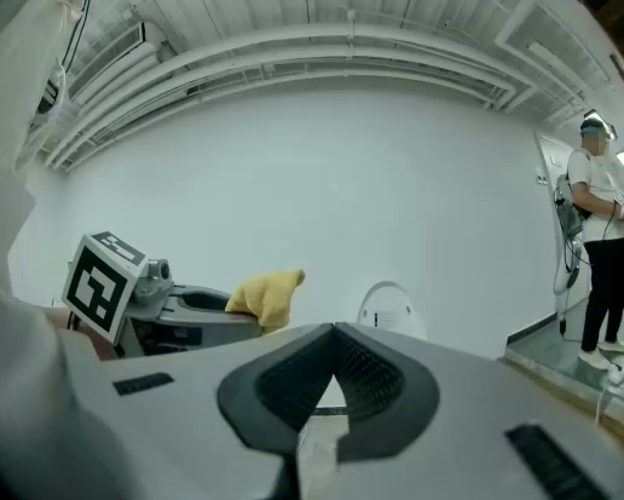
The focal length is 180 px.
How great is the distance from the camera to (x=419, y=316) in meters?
0.924

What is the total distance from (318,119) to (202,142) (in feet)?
3.099

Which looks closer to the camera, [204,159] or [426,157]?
[426,157]

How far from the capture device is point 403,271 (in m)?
1.055

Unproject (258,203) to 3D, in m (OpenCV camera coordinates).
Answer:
(-0.357, -0.298, 1.165)

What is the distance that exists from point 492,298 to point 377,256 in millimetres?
1000

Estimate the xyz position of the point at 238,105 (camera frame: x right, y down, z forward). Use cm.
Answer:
(-63.6, -116.9, 121.8)

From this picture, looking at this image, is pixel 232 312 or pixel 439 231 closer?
pixel 232 312

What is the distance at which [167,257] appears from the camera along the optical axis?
4.003 ft

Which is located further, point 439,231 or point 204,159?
point 204,159

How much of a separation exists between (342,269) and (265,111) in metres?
1.311

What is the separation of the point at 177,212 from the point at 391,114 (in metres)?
1.792

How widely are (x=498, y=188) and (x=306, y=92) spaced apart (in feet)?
5.756

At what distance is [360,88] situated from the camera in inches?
44.18

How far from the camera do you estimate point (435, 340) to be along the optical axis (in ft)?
3.339

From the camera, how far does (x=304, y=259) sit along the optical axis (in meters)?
1.121

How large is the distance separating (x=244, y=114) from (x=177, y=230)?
103.5cm

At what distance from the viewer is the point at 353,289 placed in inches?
42.58

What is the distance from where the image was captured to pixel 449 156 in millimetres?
1038

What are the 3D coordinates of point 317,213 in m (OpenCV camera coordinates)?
(0.032, -0.227, 1.124)

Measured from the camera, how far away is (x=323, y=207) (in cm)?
112.2
